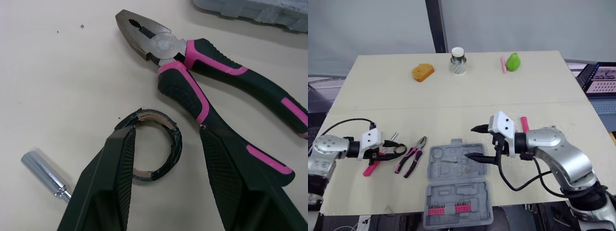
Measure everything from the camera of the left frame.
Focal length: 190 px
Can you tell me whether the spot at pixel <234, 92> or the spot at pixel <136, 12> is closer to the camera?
The spot at pixel <234, 92>.

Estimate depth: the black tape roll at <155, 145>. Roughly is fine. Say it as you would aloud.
One hundred nineteen millimetres.

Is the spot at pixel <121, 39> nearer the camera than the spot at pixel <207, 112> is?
No.

